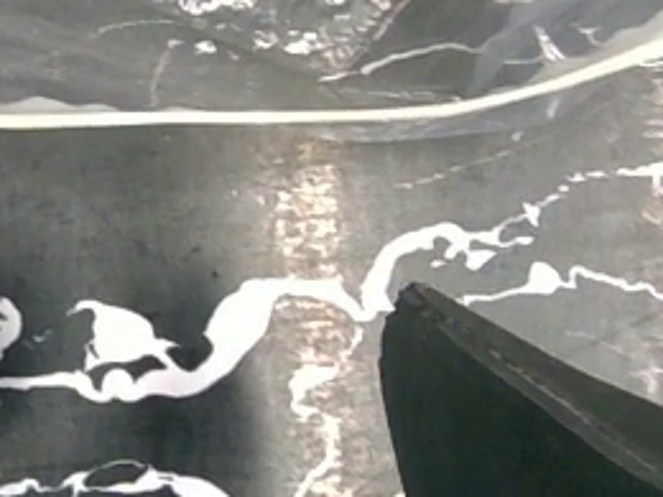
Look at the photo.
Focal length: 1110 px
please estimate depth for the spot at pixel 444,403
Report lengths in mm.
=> 131 millimetres
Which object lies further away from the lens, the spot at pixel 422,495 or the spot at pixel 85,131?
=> The spot at pixel 85,131
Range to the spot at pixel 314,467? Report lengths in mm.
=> 261 millimetres
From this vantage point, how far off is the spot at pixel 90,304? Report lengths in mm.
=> 251 millimetres
